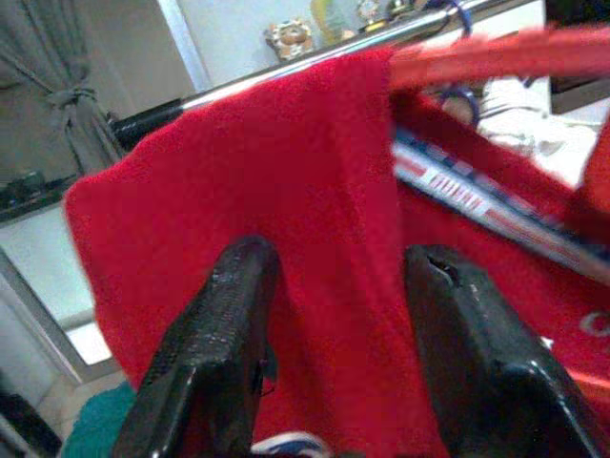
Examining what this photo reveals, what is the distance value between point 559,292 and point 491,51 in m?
0.07

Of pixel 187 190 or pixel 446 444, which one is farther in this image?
pixel 187 190

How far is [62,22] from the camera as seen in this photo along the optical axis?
1007 millimetres

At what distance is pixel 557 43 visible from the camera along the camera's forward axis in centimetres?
6.7

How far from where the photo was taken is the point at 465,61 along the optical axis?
7.2 centimetres

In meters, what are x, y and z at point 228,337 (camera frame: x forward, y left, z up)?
(0.062, 0.013, -0.017)

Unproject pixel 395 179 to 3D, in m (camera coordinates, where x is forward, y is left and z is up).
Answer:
(0.088, -0.020, 0.011)

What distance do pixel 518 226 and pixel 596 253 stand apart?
0.02 m

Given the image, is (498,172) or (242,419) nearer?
(242,419)

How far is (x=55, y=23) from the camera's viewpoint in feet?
3.28

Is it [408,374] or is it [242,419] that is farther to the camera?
[408,374]

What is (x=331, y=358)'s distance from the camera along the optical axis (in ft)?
0.35

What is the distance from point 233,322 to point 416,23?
11.91 inches

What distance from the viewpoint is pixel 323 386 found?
11.2cm

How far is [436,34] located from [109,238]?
11.50 inches

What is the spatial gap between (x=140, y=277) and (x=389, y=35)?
26.5 centimetres

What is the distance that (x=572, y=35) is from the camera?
6.7 cm

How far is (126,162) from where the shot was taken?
0.342 ft

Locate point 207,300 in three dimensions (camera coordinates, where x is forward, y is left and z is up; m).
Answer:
(0.070, 0.018, -0.013)

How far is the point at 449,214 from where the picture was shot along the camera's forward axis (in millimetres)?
99
